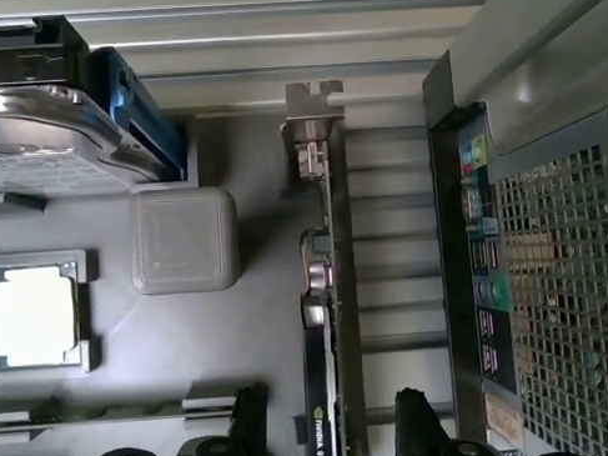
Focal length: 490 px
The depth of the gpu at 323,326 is 0.20 m.
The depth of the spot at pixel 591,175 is 0.16 m.
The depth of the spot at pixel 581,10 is 0.14 m.
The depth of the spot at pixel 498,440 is 0.25 m.
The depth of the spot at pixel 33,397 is 0.26 m.
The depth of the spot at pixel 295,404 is 0.27 m.
